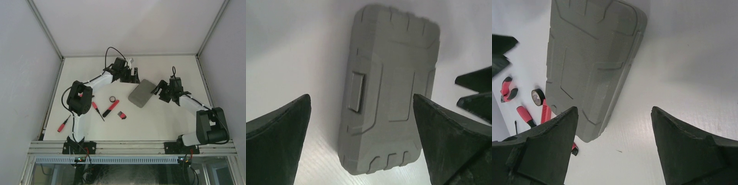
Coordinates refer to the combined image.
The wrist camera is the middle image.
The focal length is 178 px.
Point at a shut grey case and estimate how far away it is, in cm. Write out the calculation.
Pixel: (392, 81)
Edges: (377, 170), (399, 10)
Span in pixels = √((399 - 377)² + (170 - 10)²) = 162 px
Physical span ≈ 19.3 cm
Distance from the camera = focal length × physical span / span in pixels = 178 × 19.3 / 162 = 21.2 cm
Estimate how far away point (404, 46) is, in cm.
21.0
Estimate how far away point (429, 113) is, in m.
0.11
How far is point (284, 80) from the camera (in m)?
0.20
